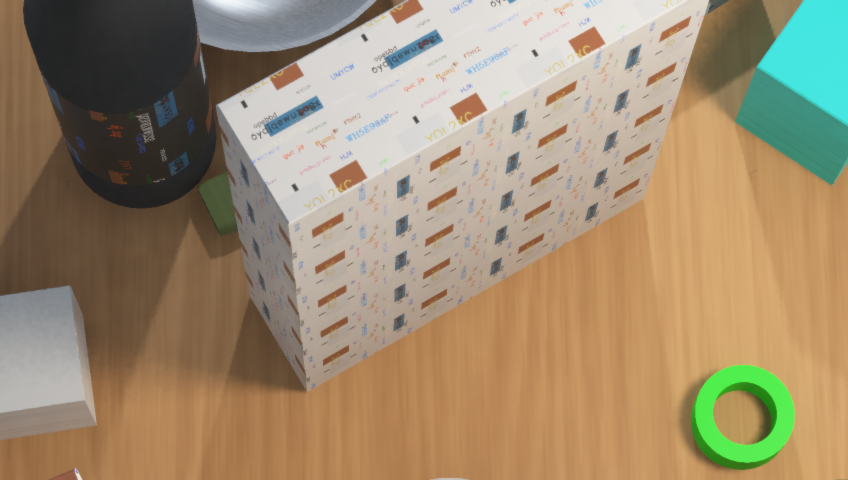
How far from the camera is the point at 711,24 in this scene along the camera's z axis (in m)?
1.392

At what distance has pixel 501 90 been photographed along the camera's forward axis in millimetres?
1066

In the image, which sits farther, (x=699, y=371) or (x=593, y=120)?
(x=699, y=371)

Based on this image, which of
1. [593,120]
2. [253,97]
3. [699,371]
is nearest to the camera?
[253,97]

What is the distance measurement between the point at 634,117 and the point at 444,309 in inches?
7.24

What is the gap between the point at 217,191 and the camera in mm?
1351

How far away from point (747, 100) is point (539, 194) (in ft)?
0.531

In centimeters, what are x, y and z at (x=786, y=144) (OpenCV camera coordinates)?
(18.6, -4.9, 135.8)

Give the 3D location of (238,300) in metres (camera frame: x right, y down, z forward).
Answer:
(-0.094, 0.031, 1.346)

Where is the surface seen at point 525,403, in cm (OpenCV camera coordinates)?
(5.1, 8.2, 133.4)

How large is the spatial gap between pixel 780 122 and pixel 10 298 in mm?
394

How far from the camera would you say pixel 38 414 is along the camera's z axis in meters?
1.284

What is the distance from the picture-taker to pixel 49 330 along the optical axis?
128.0cm

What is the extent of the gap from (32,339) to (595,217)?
0.289 m

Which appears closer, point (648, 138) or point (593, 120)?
point (593, 120)

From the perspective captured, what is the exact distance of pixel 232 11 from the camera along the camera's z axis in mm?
1383

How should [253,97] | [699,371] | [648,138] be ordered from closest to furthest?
[253,97] < [648,138] < [699,371]

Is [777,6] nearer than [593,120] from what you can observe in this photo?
No

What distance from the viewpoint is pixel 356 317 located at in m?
1.249

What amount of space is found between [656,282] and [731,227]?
49 millimetres

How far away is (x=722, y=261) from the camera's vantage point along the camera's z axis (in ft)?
4.449

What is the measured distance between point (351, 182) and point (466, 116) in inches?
2.12

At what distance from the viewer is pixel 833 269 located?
1.356 metres
